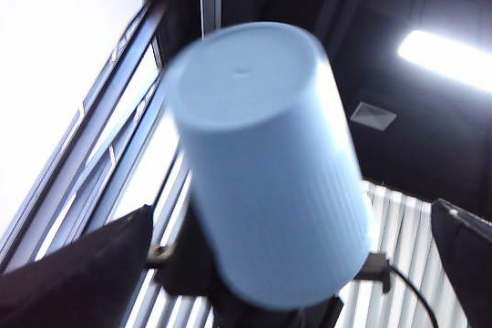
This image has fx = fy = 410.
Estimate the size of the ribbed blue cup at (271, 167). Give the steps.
Real size: about 12.8 cm
Edge pixels: (233, 26), (309, 305)
Apparent size = sqrt((309 - 233)^2 + (305 - 26)^2) = 289 px
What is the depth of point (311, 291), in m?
0.184
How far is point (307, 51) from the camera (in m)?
0.158
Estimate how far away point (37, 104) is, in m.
1.084
